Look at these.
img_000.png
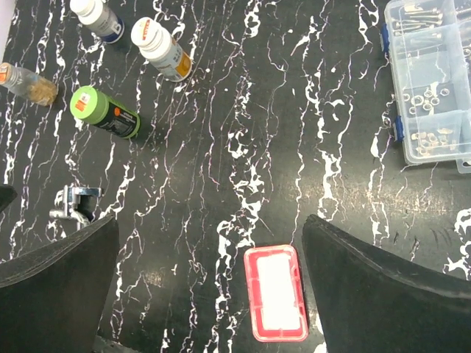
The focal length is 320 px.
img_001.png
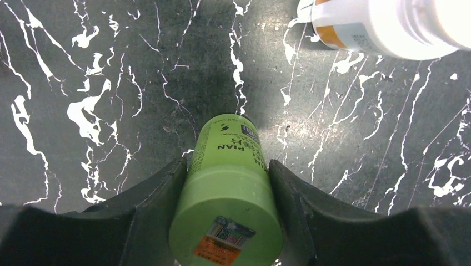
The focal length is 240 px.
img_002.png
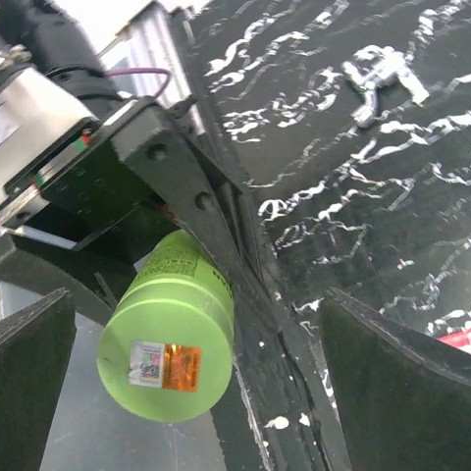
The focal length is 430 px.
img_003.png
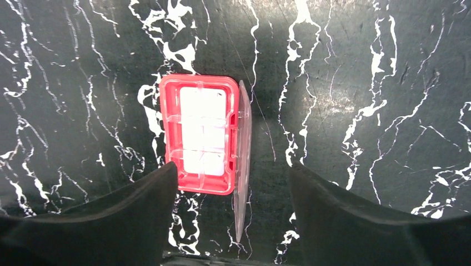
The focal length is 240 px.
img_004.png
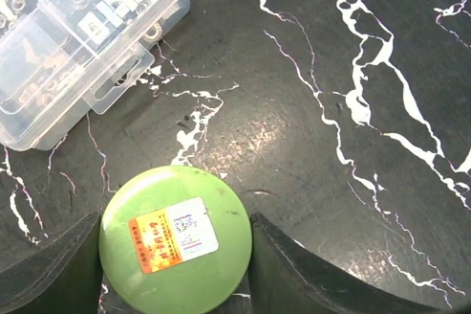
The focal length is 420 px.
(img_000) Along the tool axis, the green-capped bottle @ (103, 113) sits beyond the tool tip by 29 centimetres.
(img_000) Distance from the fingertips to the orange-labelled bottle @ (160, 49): 37 centimetres.
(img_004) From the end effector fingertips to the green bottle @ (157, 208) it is 2 centimetres.
